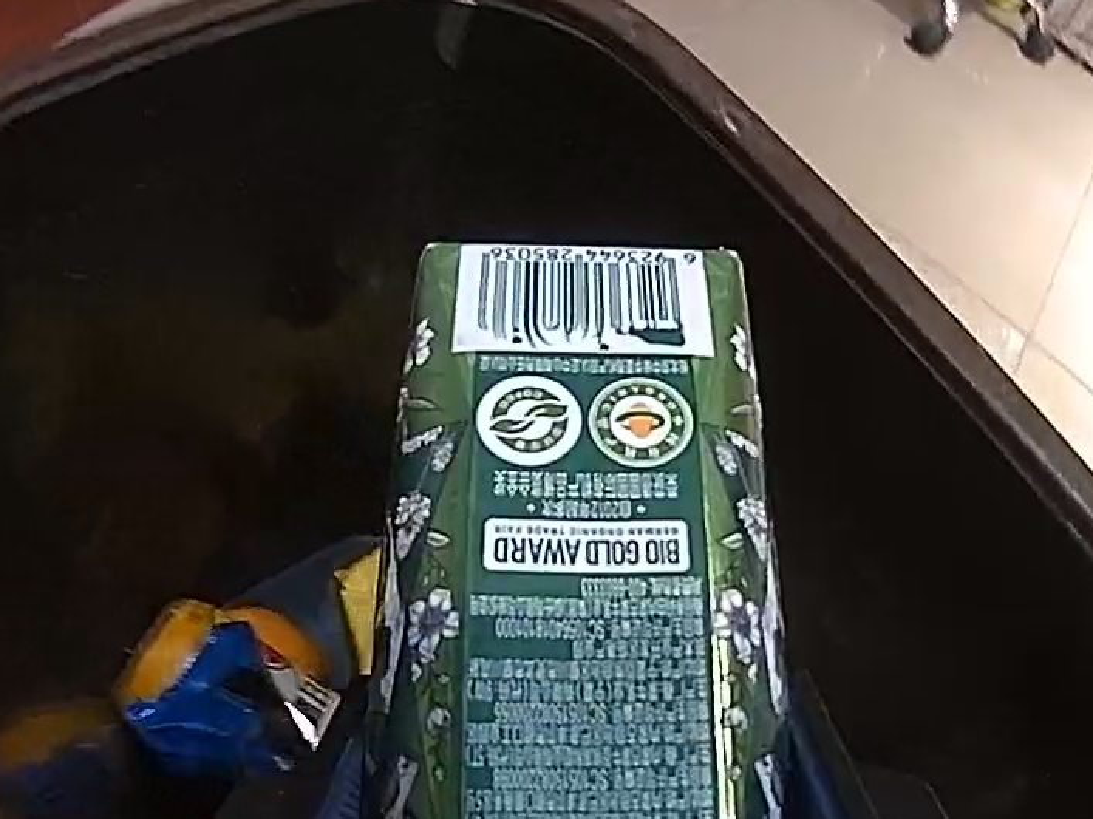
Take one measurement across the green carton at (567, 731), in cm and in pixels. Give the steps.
True span ≈ 4.5 cm
Edges: (373, 729), (789, 734)
Span in the image = √((789 - 373)² + (734 - 729)²) = 416 px
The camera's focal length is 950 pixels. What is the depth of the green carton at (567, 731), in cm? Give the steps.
Distance = focal length · true span / span in the image = 950 · 4.5 / 416 = 10.3 cm
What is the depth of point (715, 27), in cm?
121.8
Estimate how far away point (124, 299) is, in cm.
21.7
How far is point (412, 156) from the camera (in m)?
0.24
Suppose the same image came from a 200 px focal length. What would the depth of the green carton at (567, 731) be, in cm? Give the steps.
Distance = focal length · true span / span in the image = 200 · 4.5 / 416 = 2.2 cm
